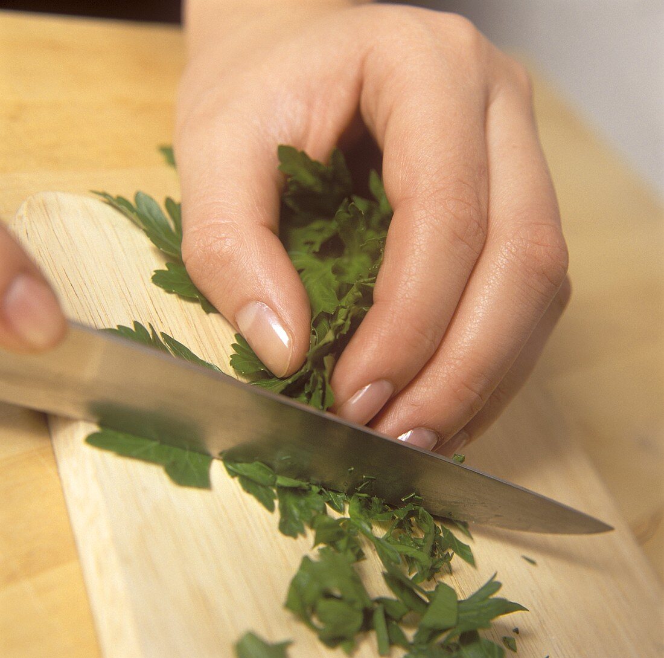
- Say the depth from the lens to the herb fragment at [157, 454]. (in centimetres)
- Close to 22.2 centimetres.
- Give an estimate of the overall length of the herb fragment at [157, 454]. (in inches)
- I make the herb fragment at [157, 454] about 1.1 inches.
